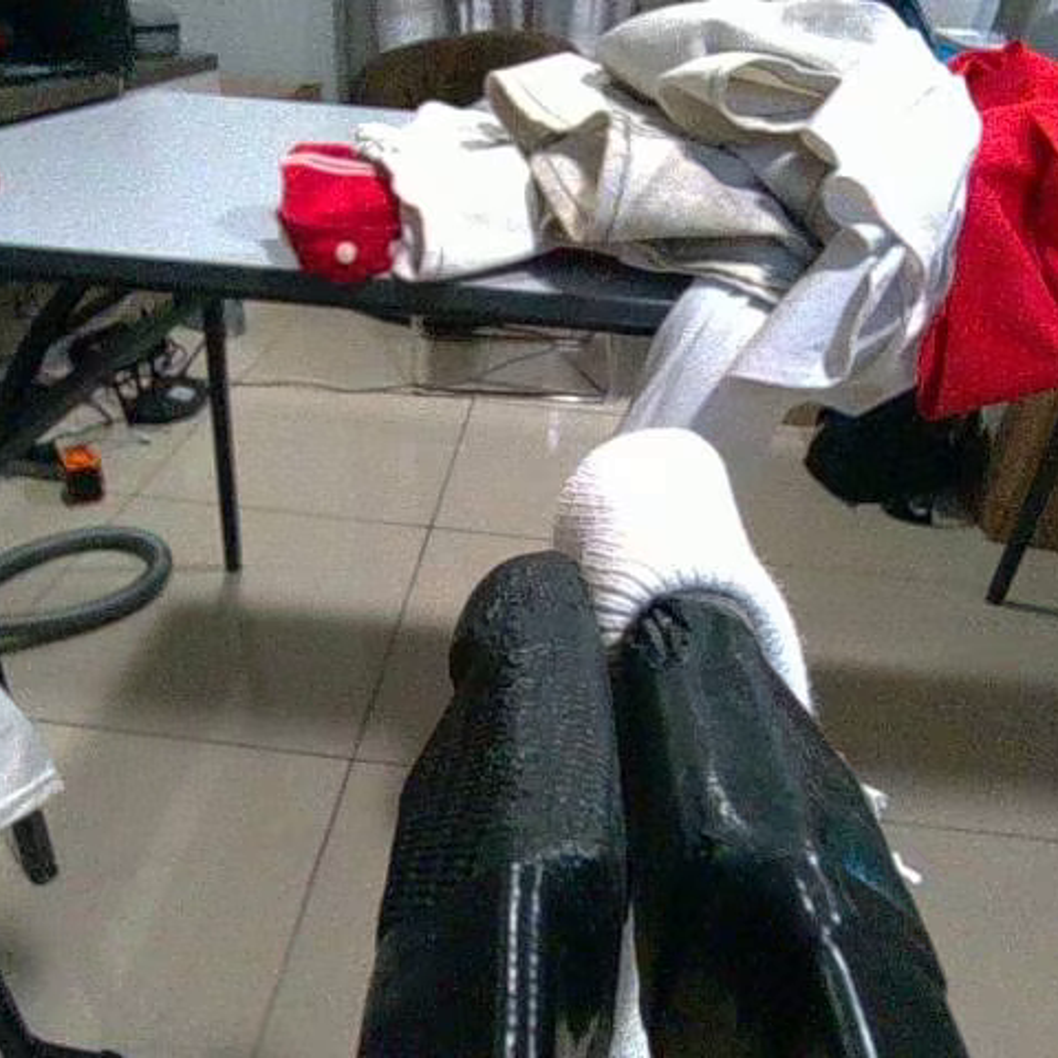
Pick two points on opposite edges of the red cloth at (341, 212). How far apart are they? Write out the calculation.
Real span ≈ 6.6 cm
Edges: (278, 212), (397, 212)
Span in the image = 397 - 278 = 119 px
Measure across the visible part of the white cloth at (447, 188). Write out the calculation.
Real span ≈ 7.9 cm
Edges: (401, 202), (528, 166)
Span in the image = √((528 - 401)² + (202 - 166)²) = 132 px
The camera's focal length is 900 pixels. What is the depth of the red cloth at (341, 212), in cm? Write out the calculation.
Distance = focal length × real span / span in the image = 900 × 6.6 / 119 = 49.9 cm
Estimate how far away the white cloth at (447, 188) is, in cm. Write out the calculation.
Distance = focal length × real span / span in the image = 900 × 7.9 / 132 = 53.9 cm
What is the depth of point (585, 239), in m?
0.499
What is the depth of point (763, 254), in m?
0.482
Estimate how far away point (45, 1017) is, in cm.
83.2
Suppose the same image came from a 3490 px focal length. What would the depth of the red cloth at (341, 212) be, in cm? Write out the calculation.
Distance = focal length × real span / span in the image = 3490 × 6.6 / 119 = 193.6 cm
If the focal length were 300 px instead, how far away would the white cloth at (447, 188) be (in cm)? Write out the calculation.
Distance = focal length × real span / span in the image = 300 × 7.9 / 132 = 18.0 cm
